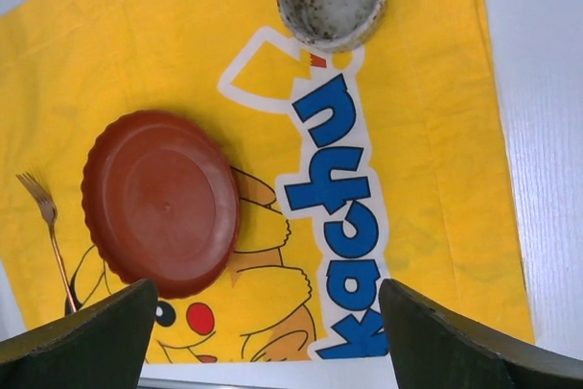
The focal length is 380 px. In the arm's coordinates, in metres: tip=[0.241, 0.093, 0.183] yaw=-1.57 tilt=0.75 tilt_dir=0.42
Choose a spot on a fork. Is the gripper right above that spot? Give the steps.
Fork: pixel (40, 194)
Spot straight below the gripper: (343, 220)
Offset right in the picture ≈ -0.337 m
Offset up in the picture ≈ 0.006 m
Picture right, in the arm's axes = (cos(yaw), sin(yaw)) = (cos(-1.57), sin(-1.57)) = (0.001, -1.000)
Picture up, in the arm's axes = (-sin(yaw), cos(yaw)) = (1.000, 0.001)
Move = offset right * picture right + offset up * picture up = -0.337 * (0.001, -1.000) + 0.006 * (1.000, 0.001) = (0.006, 0.337) m
Goal = tip + move = (0.241, 0.093) + (0.006, 0.337) = (0.247, 0.430) m
Distance to move = sqrt(0.006^2 + 0.337^2) = 0.337 m
Lined up (within 0.02 m)? 0.337 >= 0.02, so no
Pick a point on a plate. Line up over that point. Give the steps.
Plate: pixel (162, 206)
Spot straight below the gripper: (343, 220)
Offset right in the picture ≈ -0.174 m
Offset up in the picture ≈ 0.002 m
Picture right, in the arm's axes = (cos(yaw), sin(yaw)) = (cos(-1.57), sin(-1.57)) = (0.001, -1.000)
Picture up, in the arm's axes = (-sin(yaw), cos(yaw)) = (1.000, 0.001)
Move = offset right * picture right + offset up * picture up = -0.174 * (0.001, -1.000) + 0.002 * (1.000, 0.001) = (0.002, 0.174) m
Goal = tip + move = (0.241, 0.093) + (0.002, 0.174) = (0.243, 0.267) m
Distance to move = sqrt(0.002^2 + 0.174^2) = 0.174 m
Lined up already (within 0.02 m)? 0.174 >= 0.02, so no
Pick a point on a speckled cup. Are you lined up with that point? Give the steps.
Speckled cup: pixel (332, 26)
Spot straight below the gripper: (343, 220)
Offset right in the picture ≈ -0.013 m
Offset up in the picture ≈ 0.143 m
Picture right, in the arm's axes = (cos(yaw), sin(yaw)) = (cos(-1.57), sin(-1.57)) = (0.001, -1.000)
Picture up, in the arm's axes = (-sin(yaw), cos(yaw)) = (1.000, 0.001)
Move = offset right * picture right + offset up * picture up = -0.013 * (0.001, -1.000) + 0.143 * (1.000, 0.001) = (0.143, 0.013) m
Goal = tip + move = (0.241, 0.093) + (0.143, 0.013) = (0.384, 0.106) m
Distance to move = sqrt(0.143^2 + 0.013^2) = 0.144 m
Lined up (within 0.02 m)? 0.144 >= 0.02, so no
